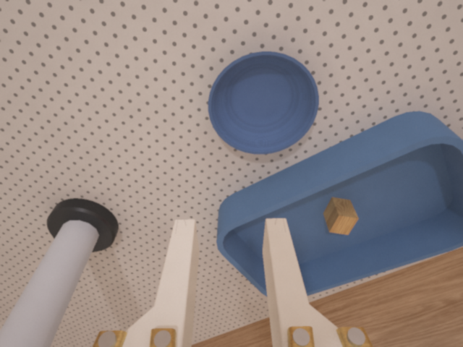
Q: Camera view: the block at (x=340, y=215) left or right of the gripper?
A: Right, judging by the image.
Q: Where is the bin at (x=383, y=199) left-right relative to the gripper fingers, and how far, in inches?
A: Should be 7.9 inches to the right.
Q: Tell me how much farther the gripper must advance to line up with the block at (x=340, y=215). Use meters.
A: Something like 0.165 meters.
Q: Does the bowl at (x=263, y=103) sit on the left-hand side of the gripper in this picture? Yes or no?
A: no
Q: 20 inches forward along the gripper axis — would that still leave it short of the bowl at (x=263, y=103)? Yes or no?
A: no
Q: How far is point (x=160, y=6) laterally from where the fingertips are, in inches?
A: Just about 2.3 inches to the left.
